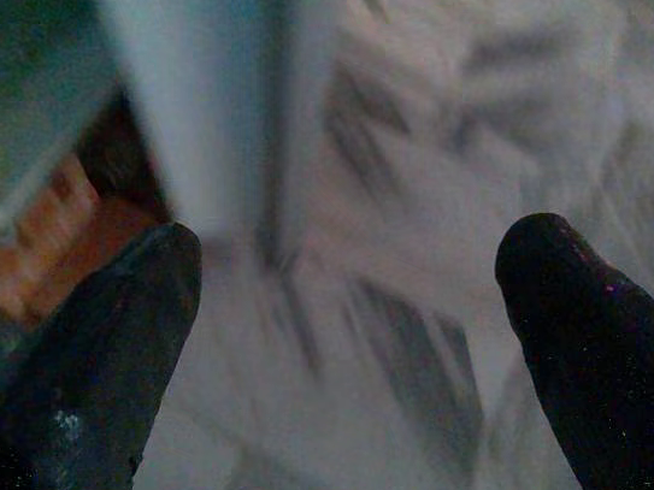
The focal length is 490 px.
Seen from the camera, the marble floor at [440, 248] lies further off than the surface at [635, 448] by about 81 cm.
